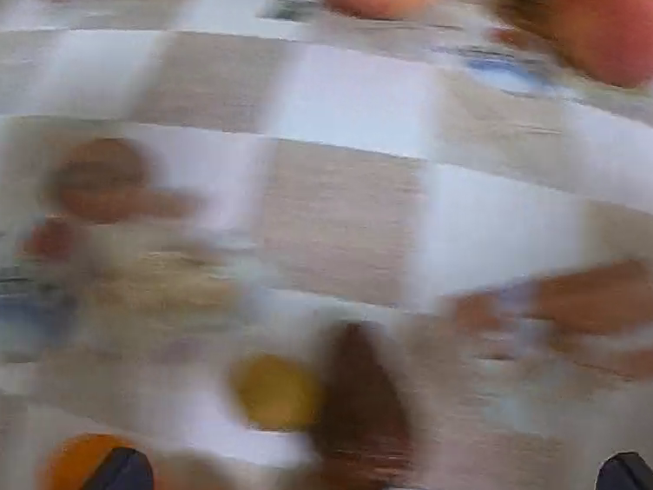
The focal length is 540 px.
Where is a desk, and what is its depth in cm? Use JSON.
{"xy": [345, 223], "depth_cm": 19.6}
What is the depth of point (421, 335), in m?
0.185
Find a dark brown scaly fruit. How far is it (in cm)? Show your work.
Pixel: (362, 423)
Edges: (313, 422), (405, 397)
Span in pixels = sqrt((405 - 313)^2 + (422 - 397)^2) = 95 px
True span: about 2.8 cm
Depth = focal length * true span / span in pixels = 540 * 2.8 / 95 = 15.9 cm
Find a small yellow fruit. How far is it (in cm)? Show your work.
Pixel: (275, 393)
Edges: (230, 385), (318, 402)
Span in pixels = sqrt((318 - 230)^2 + (402 - 385)^2) = 90 px
True span: about 2.7 cm
Depth = focal length * true span / span in pixels = 540 * 2.7 / 90 = 16.2 cm
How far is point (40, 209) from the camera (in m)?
0.189
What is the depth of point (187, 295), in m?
0.183
